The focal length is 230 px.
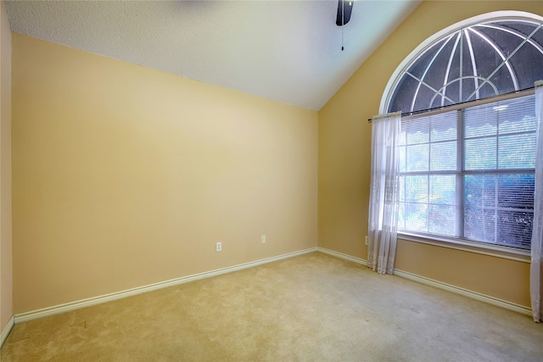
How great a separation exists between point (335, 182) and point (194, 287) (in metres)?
2.51

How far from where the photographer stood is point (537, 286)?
2.02m

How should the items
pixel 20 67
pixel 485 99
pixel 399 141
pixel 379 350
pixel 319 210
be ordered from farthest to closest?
pixel 319 210, pixel 399 141, pixel 485 99, pixel 20 67, pixel 379 350

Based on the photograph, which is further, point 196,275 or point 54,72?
point 196,275

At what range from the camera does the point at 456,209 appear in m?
2.70

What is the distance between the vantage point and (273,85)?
10.7 ft

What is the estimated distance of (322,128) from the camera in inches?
158

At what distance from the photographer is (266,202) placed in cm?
352

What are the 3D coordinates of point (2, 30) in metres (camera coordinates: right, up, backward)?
(-1.99, 1.11, -1.74)

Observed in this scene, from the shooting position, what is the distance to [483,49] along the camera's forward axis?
2.60 meters

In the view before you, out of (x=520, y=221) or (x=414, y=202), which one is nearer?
(x=520, y=221)

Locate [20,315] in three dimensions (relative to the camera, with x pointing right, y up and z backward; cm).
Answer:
(-211, -114, -198)

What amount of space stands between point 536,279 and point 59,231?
4231mm

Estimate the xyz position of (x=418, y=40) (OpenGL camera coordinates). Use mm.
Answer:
(1762, 1686, -2812)

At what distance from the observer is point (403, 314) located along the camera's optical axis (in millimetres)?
2113

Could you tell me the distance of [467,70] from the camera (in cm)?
268

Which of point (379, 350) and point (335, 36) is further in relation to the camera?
point (335, 36)

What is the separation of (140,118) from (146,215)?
105cm

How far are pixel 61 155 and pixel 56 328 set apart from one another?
4.78ft

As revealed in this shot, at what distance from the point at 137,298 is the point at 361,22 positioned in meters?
3.91

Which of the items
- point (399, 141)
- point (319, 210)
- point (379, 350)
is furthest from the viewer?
point (319, 210)

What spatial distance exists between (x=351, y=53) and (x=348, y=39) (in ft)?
0.89

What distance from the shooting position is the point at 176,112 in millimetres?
2727
